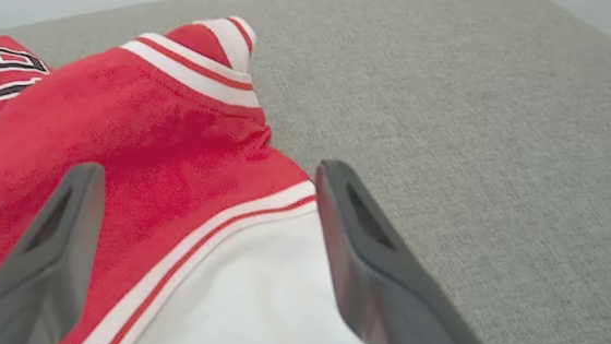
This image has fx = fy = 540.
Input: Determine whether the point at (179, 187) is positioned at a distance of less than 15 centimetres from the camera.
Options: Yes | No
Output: No
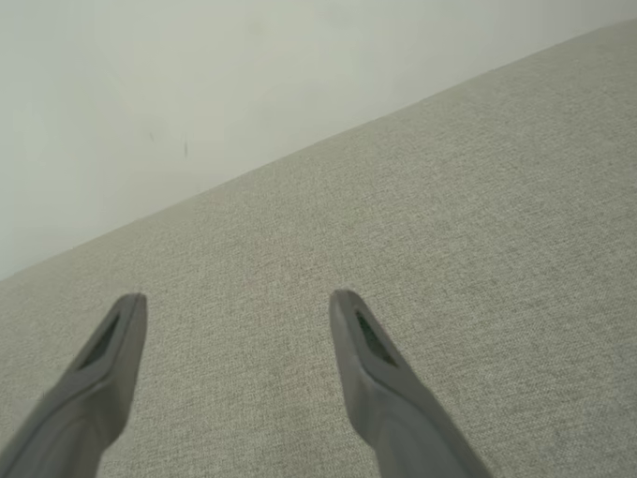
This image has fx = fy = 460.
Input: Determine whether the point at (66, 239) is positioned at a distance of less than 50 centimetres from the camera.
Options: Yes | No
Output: No
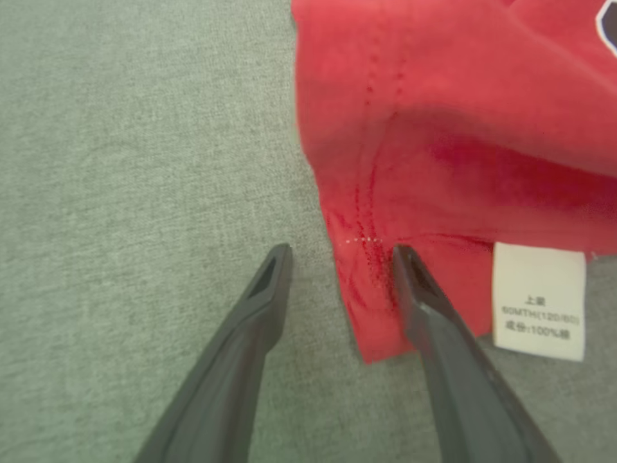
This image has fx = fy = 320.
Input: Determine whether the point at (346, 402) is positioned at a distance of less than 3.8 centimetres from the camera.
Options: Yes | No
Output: No
